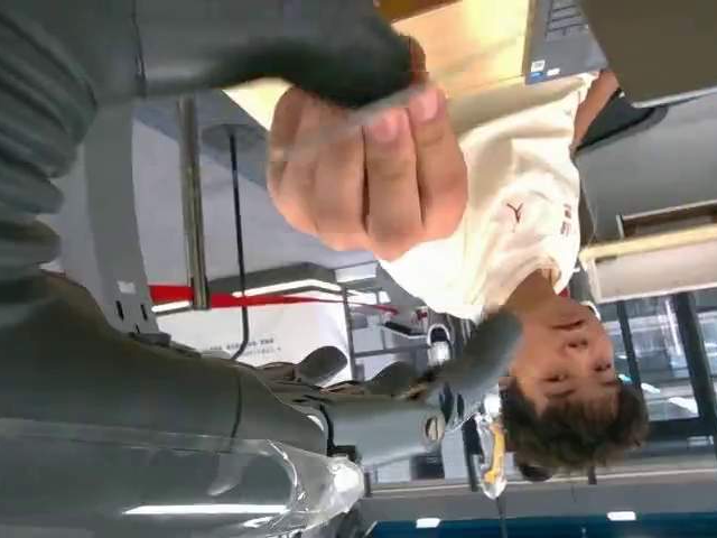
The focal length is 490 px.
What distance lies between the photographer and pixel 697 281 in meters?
2.371

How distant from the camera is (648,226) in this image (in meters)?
2.279

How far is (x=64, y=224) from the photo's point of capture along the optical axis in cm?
123.4

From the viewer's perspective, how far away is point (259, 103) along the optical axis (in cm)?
66.8

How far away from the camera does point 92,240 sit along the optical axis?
1.201m

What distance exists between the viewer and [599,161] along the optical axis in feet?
8.193

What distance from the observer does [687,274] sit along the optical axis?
7.858ft

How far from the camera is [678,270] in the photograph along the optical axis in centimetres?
241.9

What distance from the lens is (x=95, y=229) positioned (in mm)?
1225
